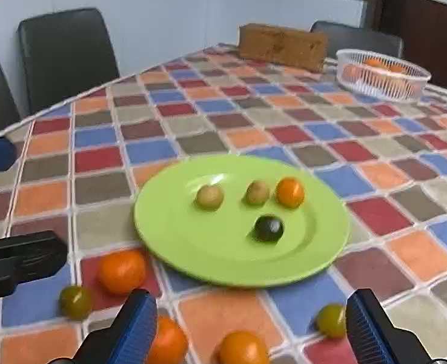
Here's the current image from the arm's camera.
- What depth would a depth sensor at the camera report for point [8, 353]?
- ~229 millimetres.
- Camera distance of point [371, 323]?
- ~97 millimetres.
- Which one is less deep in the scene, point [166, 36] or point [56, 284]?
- Point [56, 284].
